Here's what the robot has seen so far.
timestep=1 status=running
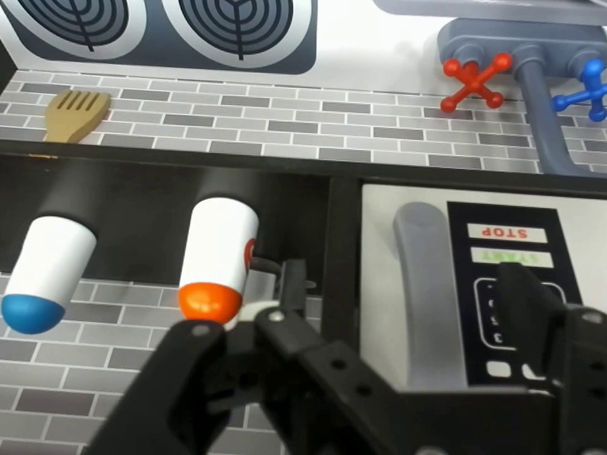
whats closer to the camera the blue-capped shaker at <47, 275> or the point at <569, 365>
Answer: The closer one is the point at <569, 365>.
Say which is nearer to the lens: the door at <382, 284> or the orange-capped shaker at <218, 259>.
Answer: It's the door.
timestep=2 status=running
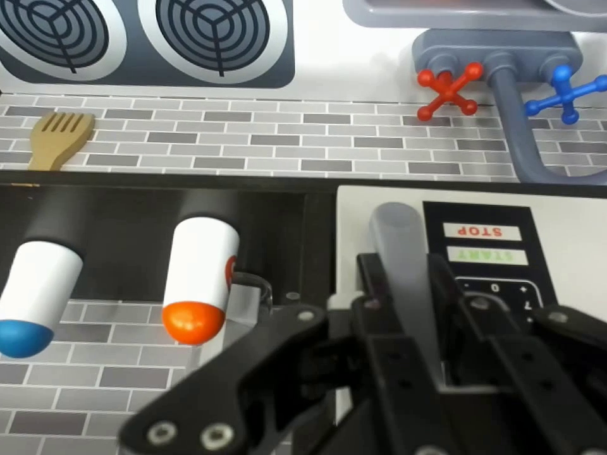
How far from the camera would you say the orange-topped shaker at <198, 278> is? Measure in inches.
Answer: Estimated at 8.4 inches.
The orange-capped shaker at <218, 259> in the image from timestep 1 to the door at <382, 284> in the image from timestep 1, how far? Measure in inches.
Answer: About 2.9 inches apart.
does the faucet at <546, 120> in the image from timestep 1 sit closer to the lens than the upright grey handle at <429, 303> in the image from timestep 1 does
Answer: No.
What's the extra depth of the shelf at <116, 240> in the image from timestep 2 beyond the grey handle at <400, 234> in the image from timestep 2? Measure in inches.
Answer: My estimate is 3.1 inches.
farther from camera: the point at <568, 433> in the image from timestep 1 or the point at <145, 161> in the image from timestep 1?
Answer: The point at <145, 161> in the image from timestep 1 is further away.
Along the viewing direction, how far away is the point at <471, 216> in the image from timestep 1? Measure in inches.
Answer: The camera is 7.7 inches from the point at <471, 216> in the image from timestep 1.
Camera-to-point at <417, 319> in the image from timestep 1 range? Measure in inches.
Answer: That's 6.0 inches.
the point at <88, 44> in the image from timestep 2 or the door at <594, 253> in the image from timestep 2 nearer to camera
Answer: The door at <594, 253> in the image from timestep 2 sits closer.
